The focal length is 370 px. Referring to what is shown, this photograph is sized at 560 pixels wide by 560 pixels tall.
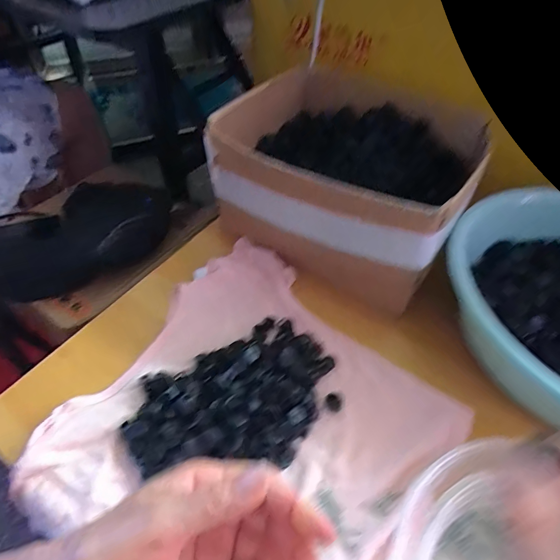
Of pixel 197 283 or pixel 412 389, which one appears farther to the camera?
pixel 197 283

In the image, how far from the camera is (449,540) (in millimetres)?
289

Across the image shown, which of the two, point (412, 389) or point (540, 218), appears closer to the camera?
point (412, 389)

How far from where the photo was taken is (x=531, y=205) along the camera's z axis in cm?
41.9

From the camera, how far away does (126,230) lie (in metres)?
0.534

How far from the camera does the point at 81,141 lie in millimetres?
885

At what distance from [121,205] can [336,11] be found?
0.407 metres

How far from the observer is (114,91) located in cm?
126.9

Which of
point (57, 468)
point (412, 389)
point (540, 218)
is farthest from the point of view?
point (540, 218)

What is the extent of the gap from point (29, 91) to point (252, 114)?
53.8cm

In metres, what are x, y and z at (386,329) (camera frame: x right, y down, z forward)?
(0.123, 0.057, 0.430)

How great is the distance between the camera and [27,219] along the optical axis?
0.606 meters

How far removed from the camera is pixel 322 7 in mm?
473

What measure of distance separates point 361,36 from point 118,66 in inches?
38.63

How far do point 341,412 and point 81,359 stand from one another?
28.2 cm

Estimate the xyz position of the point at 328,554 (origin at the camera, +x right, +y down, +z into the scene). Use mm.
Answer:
(37, 207, 281)

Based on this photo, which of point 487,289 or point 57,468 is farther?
point 487,289

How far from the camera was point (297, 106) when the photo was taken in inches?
21.01

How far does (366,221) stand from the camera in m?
0.354

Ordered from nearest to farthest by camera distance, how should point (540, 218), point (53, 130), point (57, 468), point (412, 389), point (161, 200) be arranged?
1. point (57, 468)
2. point (412, 389)
3. point (540, 218)
4. point (161, 200)
5. point (53, 130)

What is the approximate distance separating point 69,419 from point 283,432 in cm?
19.2

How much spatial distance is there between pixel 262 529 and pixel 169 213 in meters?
0.474

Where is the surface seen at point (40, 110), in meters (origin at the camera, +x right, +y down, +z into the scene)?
(-0.455, -0.324, 0.710)
